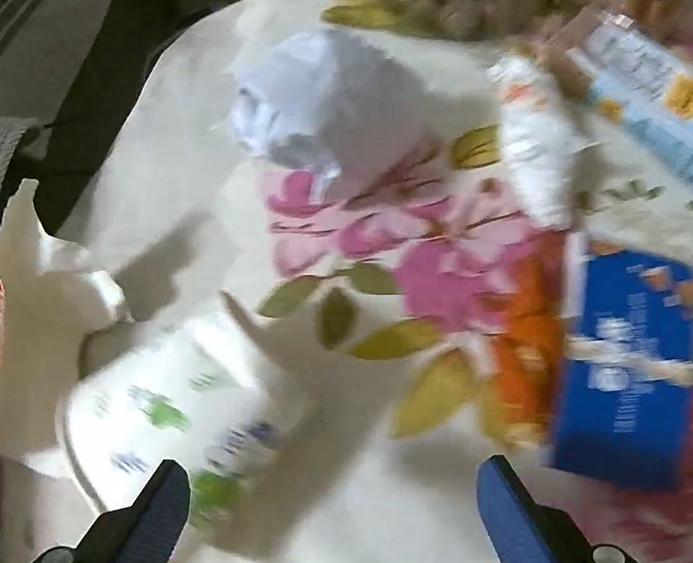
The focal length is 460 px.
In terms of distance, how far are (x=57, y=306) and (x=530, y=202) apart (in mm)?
223

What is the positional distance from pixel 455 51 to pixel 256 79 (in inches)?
6.02

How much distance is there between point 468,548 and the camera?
0.141 metres

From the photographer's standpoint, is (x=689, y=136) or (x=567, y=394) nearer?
(x=567, y=394)

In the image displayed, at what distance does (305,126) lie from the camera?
0.535ft

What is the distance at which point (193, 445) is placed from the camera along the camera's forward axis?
13.1 cm

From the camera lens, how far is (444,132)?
224mm

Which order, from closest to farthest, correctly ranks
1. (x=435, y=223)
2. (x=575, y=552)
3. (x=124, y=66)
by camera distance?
(x=575, y=552), (x=435, y=223), (x=124, y=66)

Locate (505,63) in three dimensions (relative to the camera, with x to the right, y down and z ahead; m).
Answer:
(0.079, -0.111, 0.203)

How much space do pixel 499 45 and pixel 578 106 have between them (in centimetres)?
7.0

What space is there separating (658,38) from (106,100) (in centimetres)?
63.4

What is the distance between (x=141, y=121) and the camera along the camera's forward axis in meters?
0.292

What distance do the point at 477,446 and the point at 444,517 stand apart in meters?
0.029

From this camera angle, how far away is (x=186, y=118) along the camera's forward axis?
277 millimetres

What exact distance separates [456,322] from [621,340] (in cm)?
6.7

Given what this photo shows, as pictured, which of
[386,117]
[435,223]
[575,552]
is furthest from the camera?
[435,223]

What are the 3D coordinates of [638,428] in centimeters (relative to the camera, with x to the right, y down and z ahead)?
(10.5, 4.8, 13.4)

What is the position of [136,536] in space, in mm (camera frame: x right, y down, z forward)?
(-42, 50, 75)

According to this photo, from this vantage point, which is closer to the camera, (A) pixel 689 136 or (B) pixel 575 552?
(B) pixel 575 552

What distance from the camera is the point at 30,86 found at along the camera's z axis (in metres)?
0.389

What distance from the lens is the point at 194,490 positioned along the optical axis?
12.9cm

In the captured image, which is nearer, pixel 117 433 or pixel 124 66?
pixel 117 433

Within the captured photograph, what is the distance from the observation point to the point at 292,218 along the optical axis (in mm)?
220
